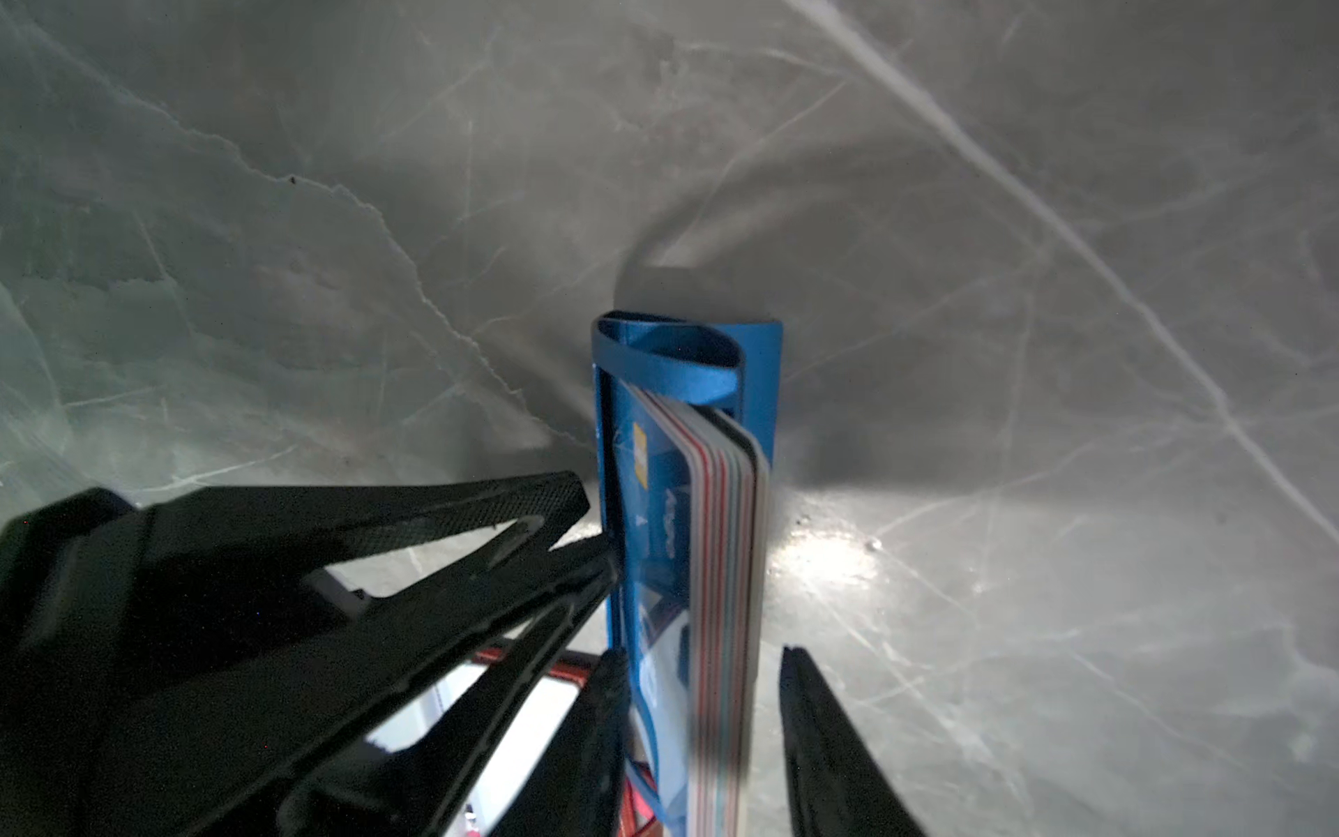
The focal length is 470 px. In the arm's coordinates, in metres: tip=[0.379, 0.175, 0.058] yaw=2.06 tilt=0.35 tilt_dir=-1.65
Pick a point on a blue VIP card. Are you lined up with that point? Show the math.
Blue VIP card: at (644, 620)
Going straight down, the gripper lands at: (738, 549)
Gap right in the picture ≈ -0.016 m
Gap up in the picture ≈ -0.002 m
Picture right, in the arm's axes = (cos(yaw), sin(yaw)) = (cos(2.06), sin(2.06)) = (-0.470, 0.883)
Picture up, in the arm's axes = (-sin(yaw), cos(yaw)) = (-0.883, -0.470)
Move = gap right × picture right + gap up × picture up = -0.016 × (-0.470, 0.883) + (-0.002) × (-0.883, -0.470) = (0.009, -0.013) m
Target = tip + move = (0.379, 0.175) + (0.009, -0.013) = (0.388, 0.162) m
Distance to move = √(0.009² + (-0.013)²) = 0.016 m
Lined up (within 0.02 m)? 0.016 < 0.02, so yes
